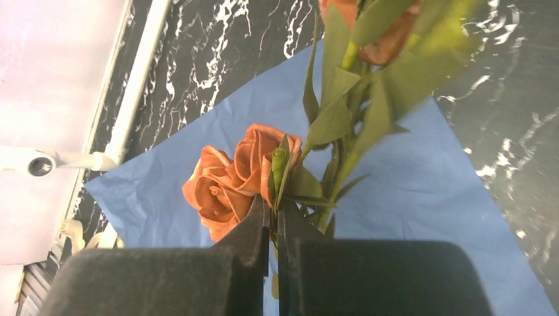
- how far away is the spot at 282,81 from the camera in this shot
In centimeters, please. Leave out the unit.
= 38.9
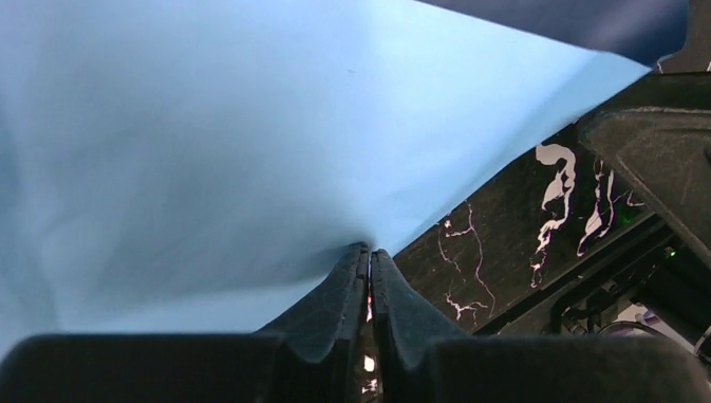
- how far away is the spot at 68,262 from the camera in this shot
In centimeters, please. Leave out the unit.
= 13.8
